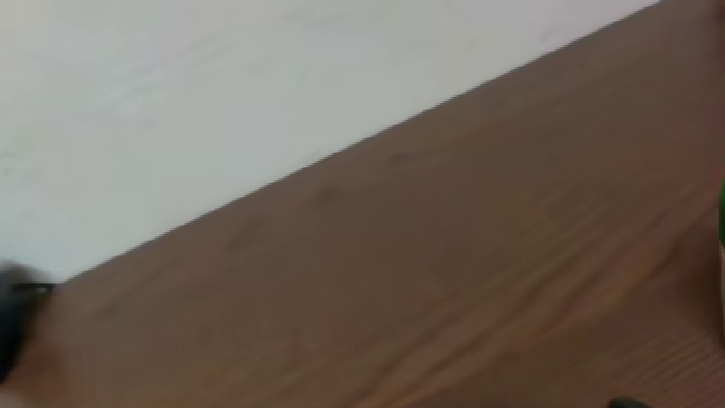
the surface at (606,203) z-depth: 41.0 centimetres.
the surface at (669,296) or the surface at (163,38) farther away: The surface at (163,38).
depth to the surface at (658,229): 37.3 centimetres.
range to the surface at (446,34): 60.0 centimetres.
